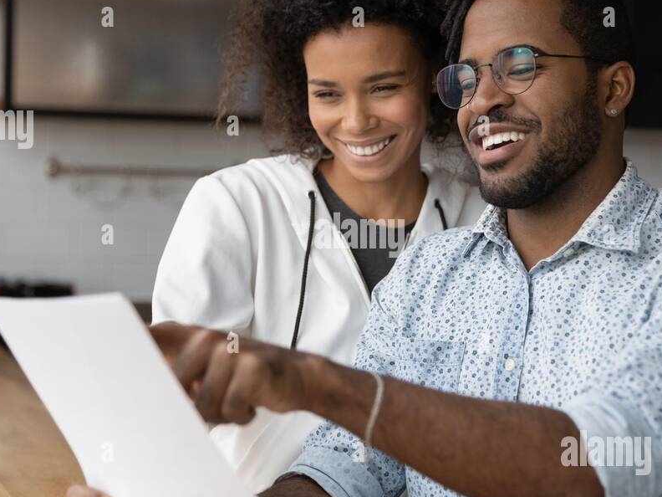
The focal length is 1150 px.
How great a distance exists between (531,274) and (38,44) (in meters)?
3.03

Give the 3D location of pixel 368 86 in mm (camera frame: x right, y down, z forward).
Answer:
(54, -235, 1677)

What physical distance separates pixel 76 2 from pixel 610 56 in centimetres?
295

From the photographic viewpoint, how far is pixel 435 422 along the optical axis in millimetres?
907

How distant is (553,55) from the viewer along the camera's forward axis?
1305mm

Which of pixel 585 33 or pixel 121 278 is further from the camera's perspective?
pixel 121 278

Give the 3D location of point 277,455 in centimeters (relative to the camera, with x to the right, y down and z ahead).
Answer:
(-7, 28, 154)

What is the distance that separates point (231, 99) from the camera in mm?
2145

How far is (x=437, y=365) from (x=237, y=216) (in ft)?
1.35

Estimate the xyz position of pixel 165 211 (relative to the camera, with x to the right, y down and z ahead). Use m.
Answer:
(-0.61, -0.14, 4.26)

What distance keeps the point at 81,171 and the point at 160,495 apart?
134 inches

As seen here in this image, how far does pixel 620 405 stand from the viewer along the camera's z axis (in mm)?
964

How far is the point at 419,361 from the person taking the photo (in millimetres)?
1362

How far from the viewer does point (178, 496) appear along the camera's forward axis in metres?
0.88

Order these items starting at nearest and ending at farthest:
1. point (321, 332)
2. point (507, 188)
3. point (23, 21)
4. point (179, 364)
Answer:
point (179, 364)
point (507, 188)
point (321, 332)
point (23, 21)

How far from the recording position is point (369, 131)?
5.48ft

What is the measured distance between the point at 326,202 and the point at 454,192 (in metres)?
0.22

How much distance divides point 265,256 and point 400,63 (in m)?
0.35

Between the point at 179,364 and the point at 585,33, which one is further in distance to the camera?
the point at 585,33

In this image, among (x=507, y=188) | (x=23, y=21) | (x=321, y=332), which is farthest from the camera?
(x=23, y=21)

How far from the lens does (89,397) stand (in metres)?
0.86

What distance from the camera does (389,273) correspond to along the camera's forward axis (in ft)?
5.00

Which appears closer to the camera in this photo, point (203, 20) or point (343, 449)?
point (343, 449)
